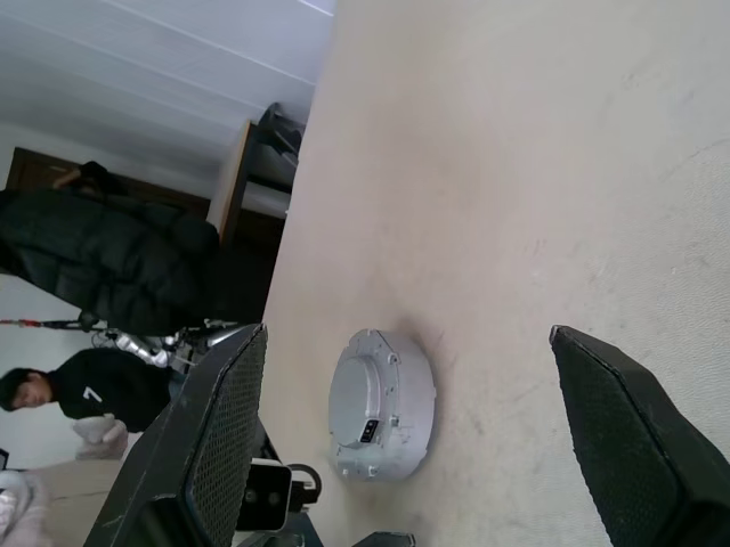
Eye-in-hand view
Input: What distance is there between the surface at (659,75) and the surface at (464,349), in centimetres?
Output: Approximately 14.3 cm
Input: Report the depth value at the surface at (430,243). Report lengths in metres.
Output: Approximately 0.283 m
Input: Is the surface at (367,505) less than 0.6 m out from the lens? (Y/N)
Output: Y
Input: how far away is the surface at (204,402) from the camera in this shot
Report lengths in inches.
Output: Approximately 2.9 in
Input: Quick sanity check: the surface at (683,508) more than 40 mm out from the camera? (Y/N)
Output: Y
